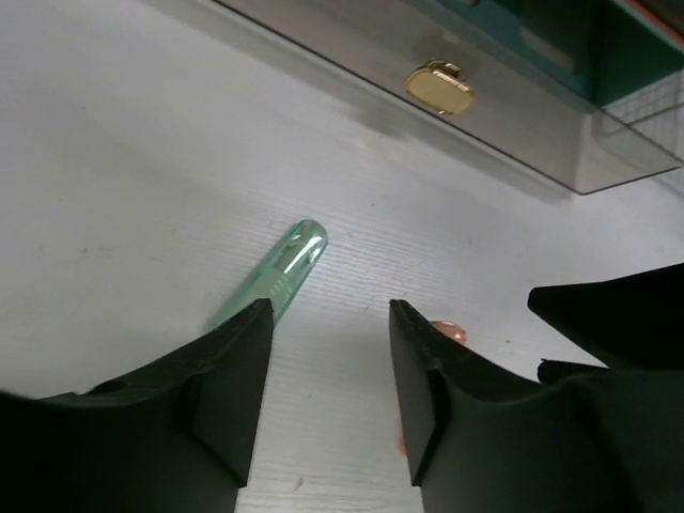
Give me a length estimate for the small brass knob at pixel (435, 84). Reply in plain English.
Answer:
End to end, the small brass knob at pixel (435, 84) spans about 3.7cm.
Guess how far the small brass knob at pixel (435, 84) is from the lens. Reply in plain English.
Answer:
From where the picture was taken, the small brass knob at pixel (435, 84) is about 23.0cm away.
